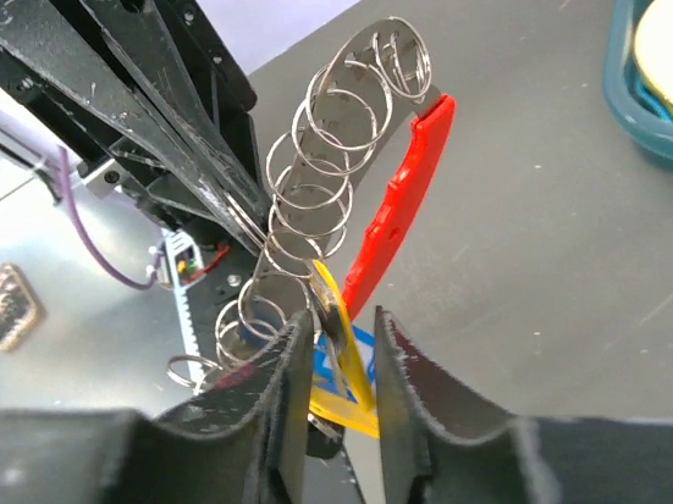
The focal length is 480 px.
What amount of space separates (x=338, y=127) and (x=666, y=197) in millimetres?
388

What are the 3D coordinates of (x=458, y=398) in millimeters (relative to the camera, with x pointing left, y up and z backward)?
(-21, -26, -82)

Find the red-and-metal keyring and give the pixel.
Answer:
(398,203)

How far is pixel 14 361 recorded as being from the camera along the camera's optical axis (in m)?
0.64

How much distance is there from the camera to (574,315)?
386 millimetres

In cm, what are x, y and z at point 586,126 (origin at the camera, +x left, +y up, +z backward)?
(-24.6, 12.4, -45.8)

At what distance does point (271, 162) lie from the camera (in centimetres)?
61.5

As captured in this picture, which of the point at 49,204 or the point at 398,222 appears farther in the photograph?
the point at 49,204

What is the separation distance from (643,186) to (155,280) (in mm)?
539

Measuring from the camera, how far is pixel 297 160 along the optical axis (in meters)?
0.13

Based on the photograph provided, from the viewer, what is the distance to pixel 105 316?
0.61 metres

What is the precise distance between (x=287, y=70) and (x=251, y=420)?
687mm

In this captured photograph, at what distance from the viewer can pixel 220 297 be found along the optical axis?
21.39 inches

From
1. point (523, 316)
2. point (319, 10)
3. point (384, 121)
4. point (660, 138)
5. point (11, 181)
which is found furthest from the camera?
point (11, 181)

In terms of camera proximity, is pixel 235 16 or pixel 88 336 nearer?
pixel 88 336

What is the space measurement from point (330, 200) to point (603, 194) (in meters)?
0.38

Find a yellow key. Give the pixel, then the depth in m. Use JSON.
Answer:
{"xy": [346, 361], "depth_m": 0.159}

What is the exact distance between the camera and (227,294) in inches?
21.26

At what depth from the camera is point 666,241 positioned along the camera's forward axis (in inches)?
15.03
